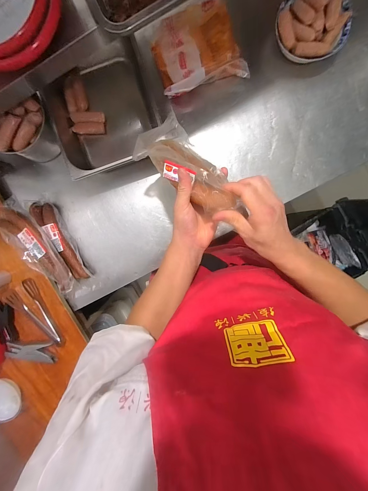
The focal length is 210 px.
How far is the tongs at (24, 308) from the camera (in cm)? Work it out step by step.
Endpoints: (21, 282), (61, 344)
Physical span ≈ 21.5 cm
Apparent span = √((61 - 21)² + (344 - 282)²) = 74 px
Distance from the camera = focal length × physical span / apparent span = 210 × 21.5 / 74 = 61.0 cm
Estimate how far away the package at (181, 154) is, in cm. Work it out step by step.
Endpoints: (167, 117), (246, 214)
Physical span ≈ 22.9 cm
Apparent span = √((246 - 167)² + (214 - 117)²) = 125 px
Distance from the camera = focal length × physical span / apparent span = 210 × 22.9 / 125 = 38.5 cm
